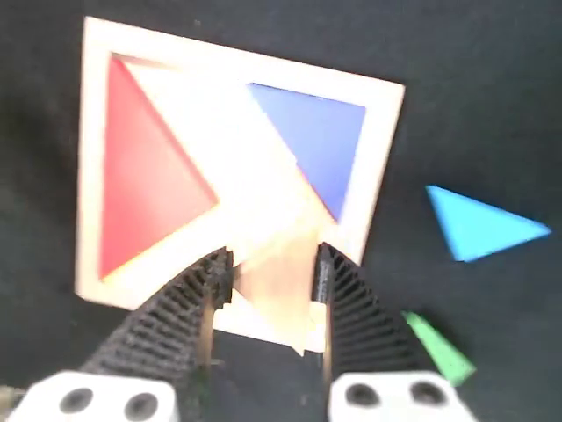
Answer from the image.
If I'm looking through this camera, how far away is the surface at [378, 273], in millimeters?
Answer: Approximately 194mm.
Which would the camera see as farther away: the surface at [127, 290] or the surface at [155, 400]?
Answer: The surface at [127, 290].
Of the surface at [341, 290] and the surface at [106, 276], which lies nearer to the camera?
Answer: The surface at [341, 290].
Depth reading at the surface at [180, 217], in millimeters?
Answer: Approximately 182mm.
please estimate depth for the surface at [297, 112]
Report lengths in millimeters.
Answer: Approximately 166mm.
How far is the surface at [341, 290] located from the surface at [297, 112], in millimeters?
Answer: Approximately 84mm.
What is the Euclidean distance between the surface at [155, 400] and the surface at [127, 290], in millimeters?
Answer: Approximately 130mm.
